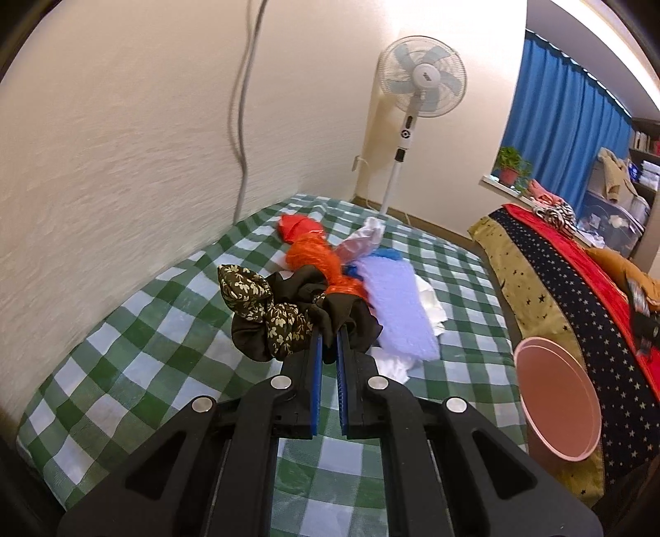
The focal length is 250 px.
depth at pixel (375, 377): 0.082 m
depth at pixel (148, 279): 0.240 m
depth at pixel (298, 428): 0.065 m
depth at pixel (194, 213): 0.289 m
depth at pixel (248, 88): 0.271 m
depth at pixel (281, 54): 0.290 m
